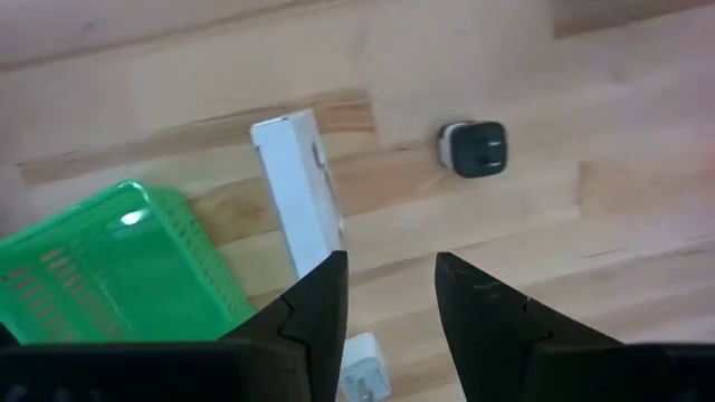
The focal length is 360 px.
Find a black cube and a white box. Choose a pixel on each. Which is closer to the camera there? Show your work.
Black cube: pixel (473, 150), depth ≈ 21.5 cm
White box: pixel (298, 210), depth ≈ 14.1 cm
Depths: 14.1 < 21.5
Answer: white box
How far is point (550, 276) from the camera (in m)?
0.29
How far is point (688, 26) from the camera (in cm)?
24.9
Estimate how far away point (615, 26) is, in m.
0.24
